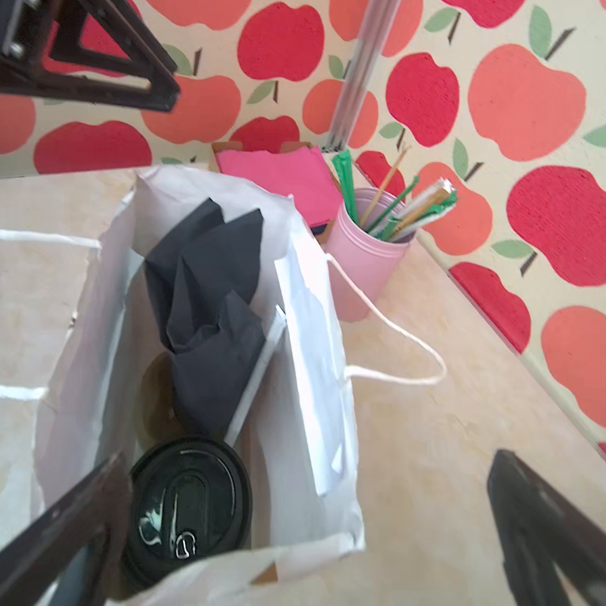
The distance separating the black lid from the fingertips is 186 millimetres.
